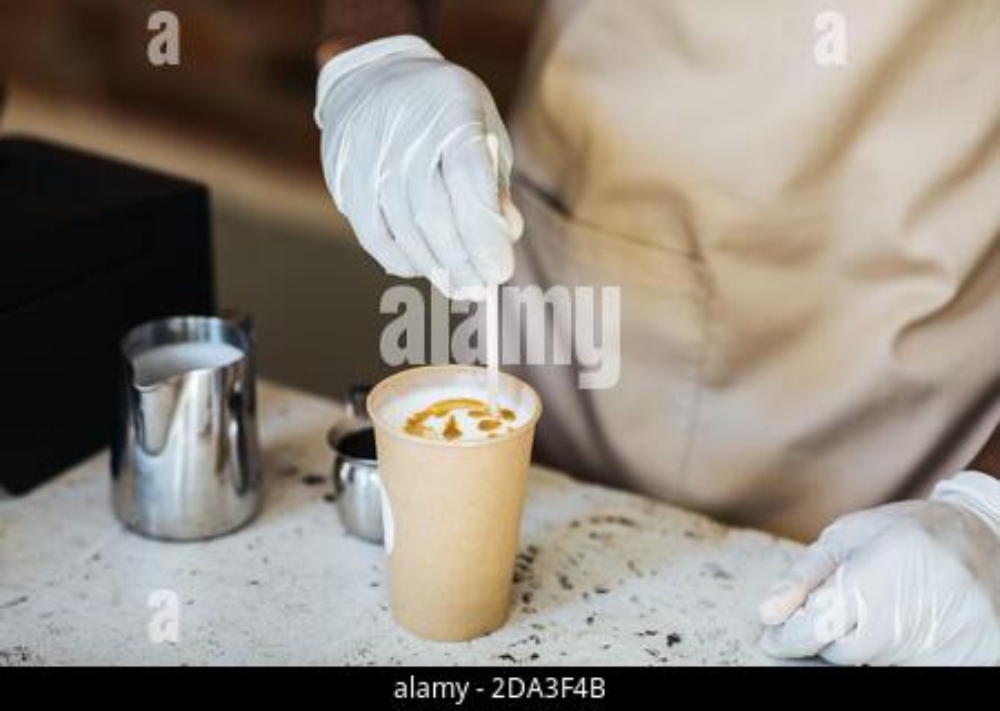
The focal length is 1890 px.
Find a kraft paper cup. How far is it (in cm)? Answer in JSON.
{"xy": [452, 512], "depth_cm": 94.0}
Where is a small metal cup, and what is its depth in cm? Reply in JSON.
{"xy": [187, 436], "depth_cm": 102.4}
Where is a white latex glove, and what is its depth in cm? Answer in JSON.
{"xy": [418, 163], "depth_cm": 102.2}
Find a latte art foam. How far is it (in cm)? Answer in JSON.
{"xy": [456, 412], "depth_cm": 98.3}
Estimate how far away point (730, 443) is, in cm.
116.7
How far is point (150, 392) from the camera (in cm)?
101.2
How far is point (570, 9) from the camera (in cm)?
118.4
